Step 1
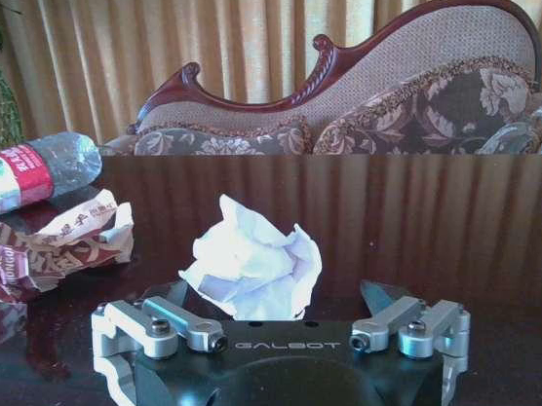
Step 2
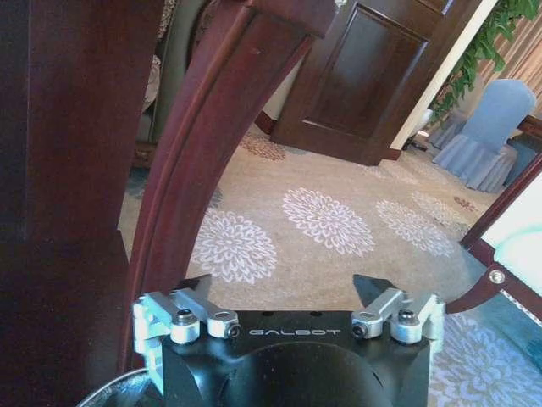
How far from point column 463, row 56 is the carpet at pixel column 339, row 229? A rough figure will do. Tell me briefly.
approx 207 centimetres

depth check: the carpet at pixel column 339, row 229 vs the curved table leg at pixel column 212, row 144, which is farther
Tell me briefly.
The carpet, by depth.

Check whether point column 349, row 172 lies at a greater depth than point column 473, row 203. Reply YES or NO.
NO

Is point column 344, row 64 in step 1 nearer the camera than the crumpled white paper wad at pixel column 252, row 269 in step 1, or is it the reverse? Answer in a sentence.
The crumpled white paper wad at pixel column 252, row 269 in step 1 is nearer the lens.

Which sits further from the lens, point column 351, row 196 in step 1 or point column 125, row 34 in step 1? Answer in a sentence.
Point column 125, row 34 in step 1 is farther.

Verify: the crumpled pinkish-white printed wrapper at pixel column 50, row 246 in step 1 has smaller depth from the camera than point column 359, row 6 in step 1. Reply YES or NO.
YES

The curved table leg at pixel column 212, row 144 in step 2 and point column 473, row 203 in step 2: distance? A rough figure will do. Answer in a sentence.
It comes to 278 centimetres.

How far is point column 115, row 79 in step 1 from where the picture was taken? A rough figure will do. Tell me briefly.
Roughly 225 centimetres from the viewpoint.

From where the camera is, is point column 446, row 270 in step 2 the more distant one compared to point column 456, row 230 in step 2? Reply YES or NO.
NO

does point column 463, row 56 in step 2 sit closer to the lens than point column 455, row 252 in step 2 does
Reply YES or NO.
NO

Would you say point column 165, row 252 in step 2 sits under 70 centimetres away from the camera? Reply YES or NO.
YES

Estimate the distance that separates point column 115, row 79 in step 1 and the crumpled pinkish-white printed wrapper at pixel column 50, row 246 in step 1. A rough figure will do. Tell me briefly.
232 centimetres or so.

